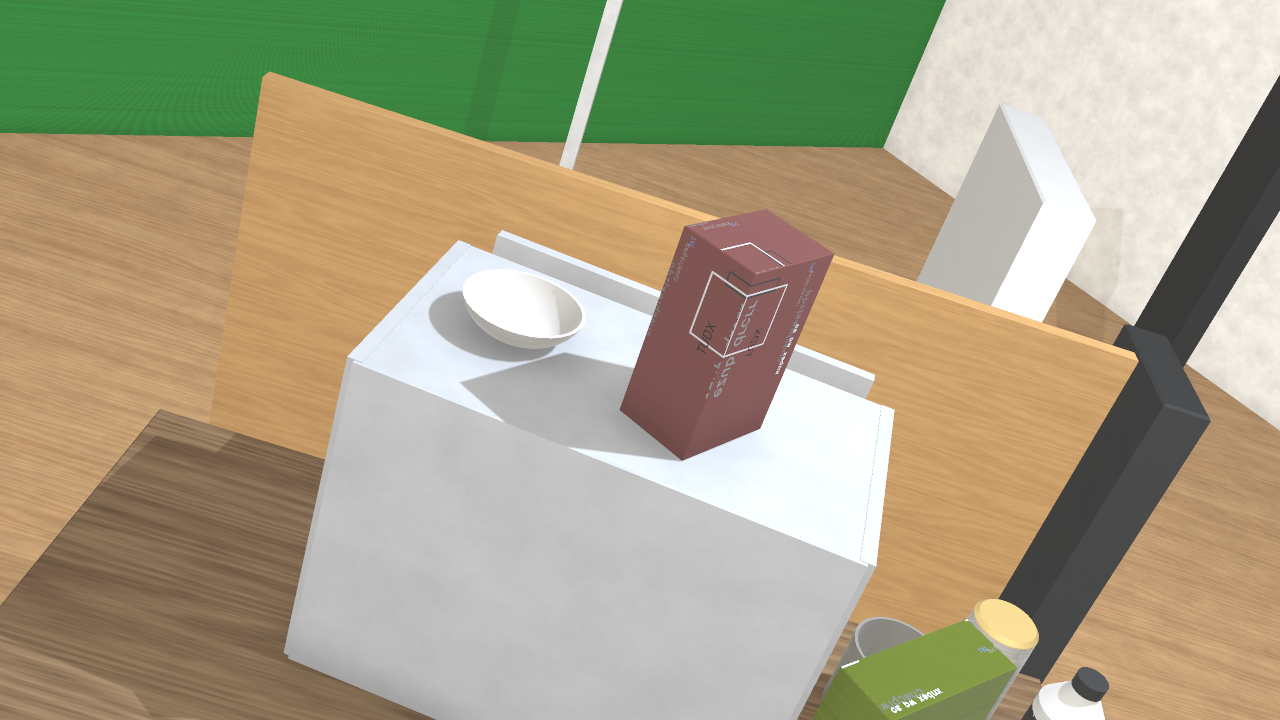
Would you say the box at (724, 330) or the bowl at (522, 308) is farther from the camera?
The bowl.
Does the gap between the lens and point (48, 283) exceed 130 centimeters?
Yes.
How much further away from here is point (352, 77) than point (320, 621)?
239.7 centimeters.
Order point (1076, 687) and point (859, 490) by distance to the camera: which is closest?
Point (859, 490).
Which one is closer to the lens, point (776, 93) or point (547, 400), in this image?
Point (547, 400).
